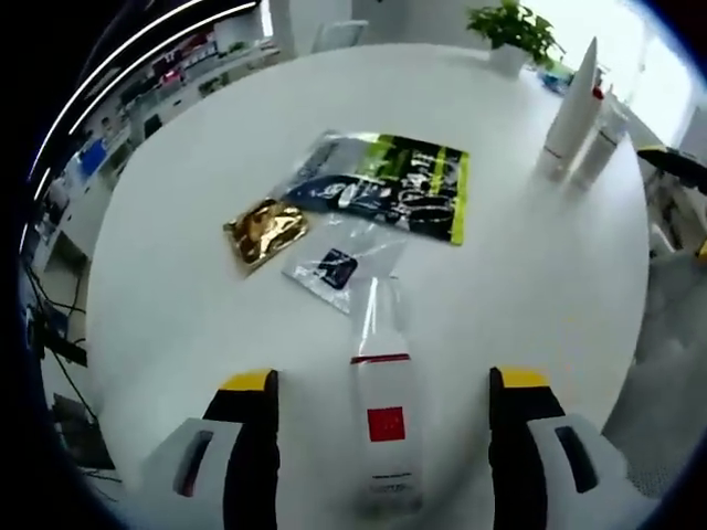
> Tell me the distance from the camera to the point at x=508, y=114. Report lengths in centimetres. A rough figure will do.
28 cm
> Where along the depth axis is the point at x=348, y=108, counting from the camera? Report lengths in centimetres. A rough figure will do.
26 cm
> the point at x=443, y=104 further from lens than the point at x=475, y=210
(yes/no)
yes
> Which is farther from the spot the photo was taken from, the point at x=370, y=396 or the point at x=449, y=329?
the point at x=449, y=329
